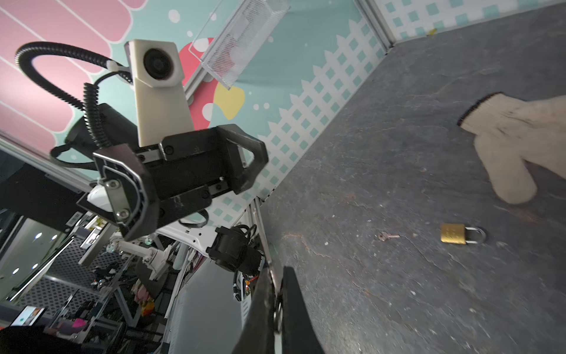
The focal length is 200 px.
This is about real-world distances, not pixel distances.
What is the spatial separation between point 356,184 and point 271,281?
1.335ft

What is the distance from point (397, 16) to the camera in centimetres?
62.1

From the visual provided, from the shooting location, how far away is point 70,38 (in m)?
0.538

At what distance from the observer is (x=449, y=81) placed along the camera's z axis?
405 mm

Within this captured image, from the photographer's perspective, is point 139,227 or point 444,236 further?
point 444,236

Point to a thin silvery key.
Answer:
(277, 306)

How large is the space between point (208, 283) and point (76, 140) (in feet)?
2.156

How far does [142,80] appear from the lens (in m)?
0.158

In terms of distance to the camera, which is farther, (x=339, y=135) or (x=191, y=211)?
(x=339, y=135)

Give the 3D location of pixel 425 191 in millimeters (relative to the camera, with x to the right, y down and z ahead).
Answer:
(242, 33, 324)

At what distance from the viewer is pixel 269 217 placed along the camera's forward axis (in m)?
0.656

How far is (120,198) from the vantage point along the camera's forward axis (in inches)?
5.68

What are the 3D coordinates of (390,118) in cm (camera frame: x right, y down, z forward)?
(27.1, -11.5, 47.8)

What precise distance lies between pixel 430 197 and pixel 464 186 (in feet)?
0.139

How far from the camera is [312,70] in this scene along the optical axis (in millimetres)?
704

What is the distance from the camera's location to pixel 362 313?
0.297m

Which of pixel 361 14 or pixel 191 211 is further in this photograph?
pixel 361 14

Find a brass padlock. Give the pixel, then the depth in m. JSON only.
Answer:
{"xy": [456, 234], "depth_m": 0.255}

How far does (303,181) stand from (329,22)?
1.664 feet
